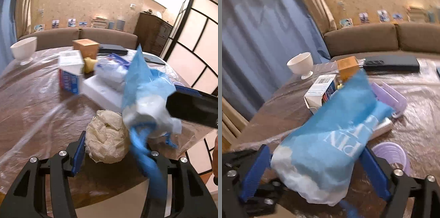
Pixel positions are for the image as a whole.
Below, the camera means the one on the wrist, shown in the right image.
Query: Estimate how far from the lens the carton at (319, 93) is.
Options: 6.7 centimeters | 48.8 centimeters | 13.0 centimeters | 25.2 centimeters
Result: 25.2 centimeters
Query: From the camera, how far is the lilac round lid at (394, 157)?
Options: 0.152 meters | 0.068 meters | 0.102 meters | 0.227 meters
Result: 0.152 meters
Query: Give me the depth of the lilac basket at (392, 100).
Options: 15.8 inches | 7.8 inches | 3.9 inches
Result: 7.8 inches
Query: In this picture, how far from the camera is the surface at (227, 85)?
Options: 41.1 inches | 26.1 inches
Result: 26.1 inches
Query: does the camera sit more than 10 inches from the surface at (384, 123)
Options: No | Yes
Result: No
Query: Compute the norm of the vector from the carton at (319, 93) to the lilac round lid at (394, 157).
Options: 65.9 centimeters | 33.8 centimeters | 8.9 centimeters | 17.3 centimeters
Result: 17.3 centimeters
